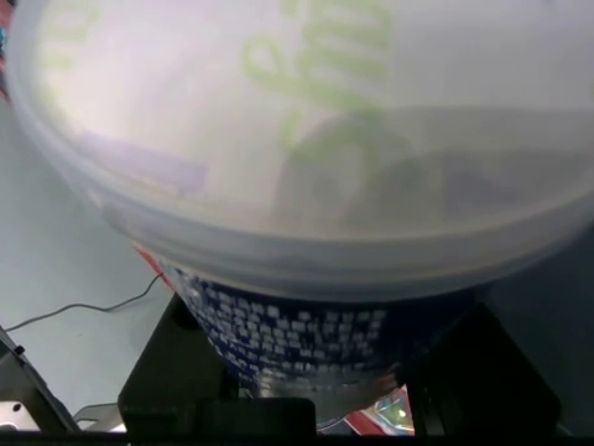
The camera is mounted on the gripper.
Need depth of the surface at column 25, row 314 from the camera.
In camera coordinates, the surface at column 25, row 314 has a depth of 1282mm.

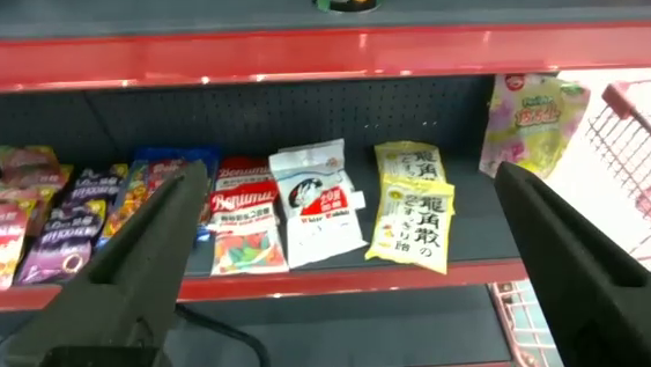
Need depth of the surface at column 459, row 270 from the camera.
In camera coordinates, the surface at column 459, row 270 has a depth of 651mm.

